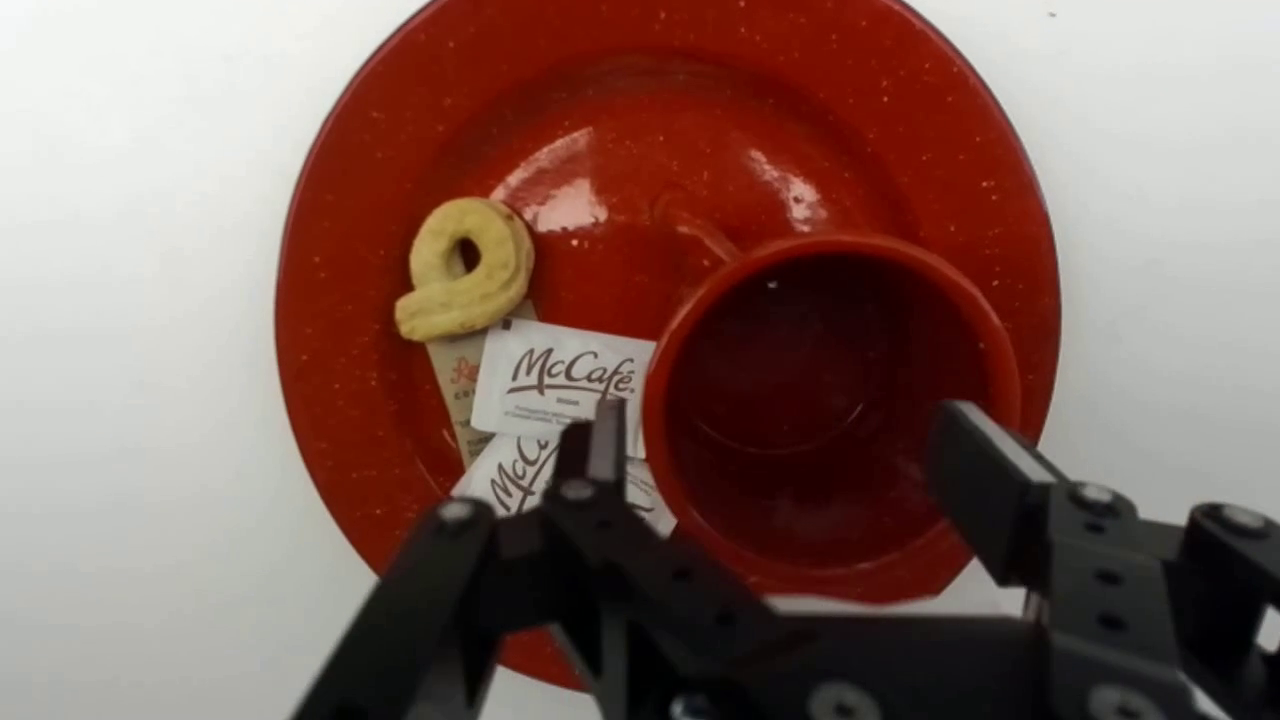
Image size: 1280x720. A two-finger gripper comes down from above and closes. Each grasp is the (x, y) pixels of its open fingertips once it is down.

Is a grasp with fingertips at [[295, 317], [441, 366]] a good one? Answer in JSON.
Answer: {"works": false, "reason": "slips"}

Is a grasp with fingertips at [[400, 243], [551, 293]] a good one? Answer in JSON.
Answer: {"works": true}

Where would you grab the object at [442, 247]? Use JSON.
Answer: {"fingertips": [[390, 244], [556, 306]]}

